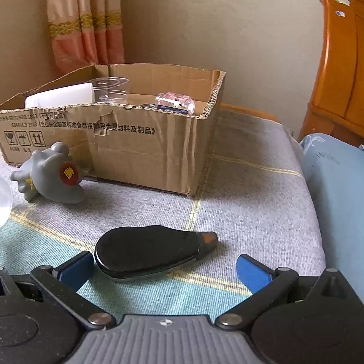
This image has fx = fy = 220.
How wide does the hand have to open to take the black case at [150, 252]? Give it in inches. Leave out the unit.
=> 1.2
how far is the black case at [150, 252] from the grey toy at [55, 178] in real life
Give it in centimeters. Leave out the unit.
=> 9.5
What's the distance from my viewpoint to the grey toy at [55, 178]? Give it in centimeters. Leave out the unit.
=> 15.8
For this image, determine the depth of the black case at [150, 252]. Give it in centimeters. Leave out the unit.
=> 13.3
